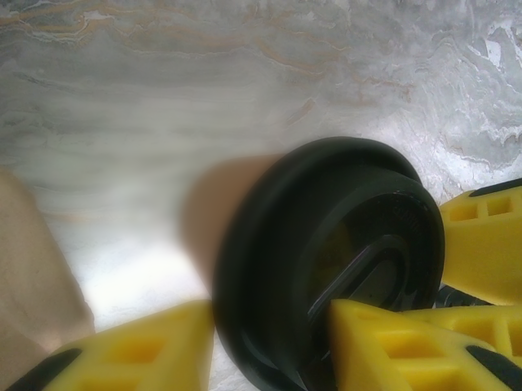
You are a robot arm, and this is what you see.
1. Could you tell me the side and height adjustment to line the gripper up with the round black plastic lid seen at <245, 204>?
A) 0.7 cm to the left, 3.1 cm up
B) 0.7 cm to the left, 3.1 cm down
A
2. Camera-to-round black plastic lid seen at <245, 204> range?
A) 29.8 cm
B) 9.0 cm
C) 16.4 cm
B
